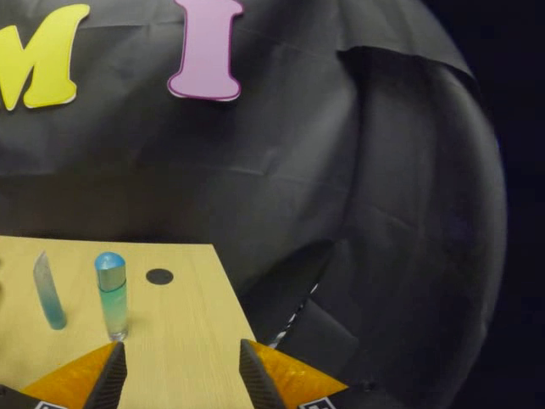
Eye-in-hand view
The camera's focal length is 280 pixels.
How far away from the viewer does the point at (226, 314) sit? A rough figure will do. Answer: 40 cm
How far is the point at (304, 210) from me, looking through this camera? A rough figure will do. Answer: 74 cm
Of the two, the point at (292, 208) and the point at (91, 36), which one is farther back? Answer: The point at (292, 208)
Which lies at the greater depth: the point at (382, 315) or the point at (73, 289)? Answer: The point at (382, 315)
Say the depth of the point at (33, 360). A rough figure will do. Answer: 18 cm
